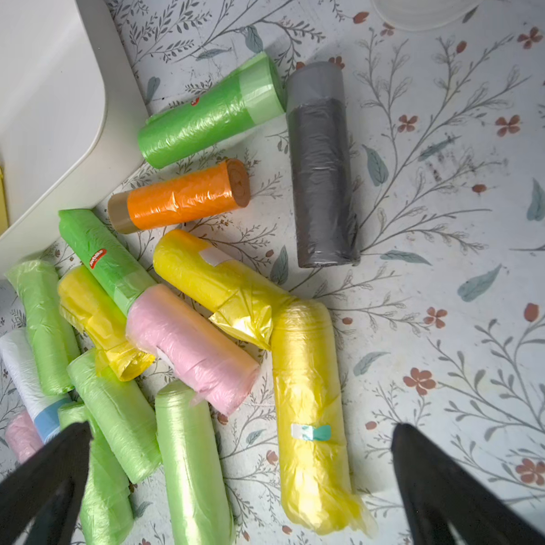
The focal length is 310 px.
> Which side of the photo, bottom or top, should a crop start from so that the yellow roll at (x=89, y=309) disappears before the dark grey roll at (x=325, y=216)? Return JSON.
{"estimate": "bottom"}
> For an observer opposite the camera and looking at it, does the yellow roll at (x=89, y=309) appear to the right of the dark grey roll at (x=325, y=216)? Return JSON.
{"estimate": "yes"}
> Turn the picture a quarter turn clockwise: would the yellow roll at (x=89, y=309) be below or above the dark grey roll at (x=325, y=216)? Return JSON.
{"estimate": "above"}
